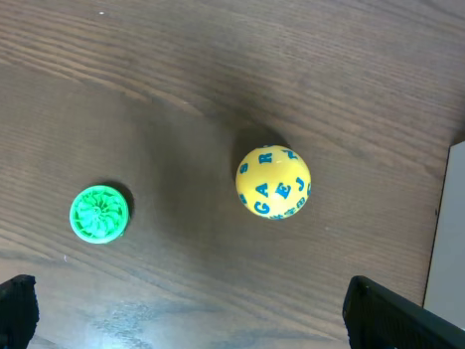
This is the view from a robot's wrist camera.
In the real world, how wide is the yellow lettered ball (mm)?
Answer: 62 mm
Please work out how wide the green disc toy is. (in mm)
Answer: 52 mm
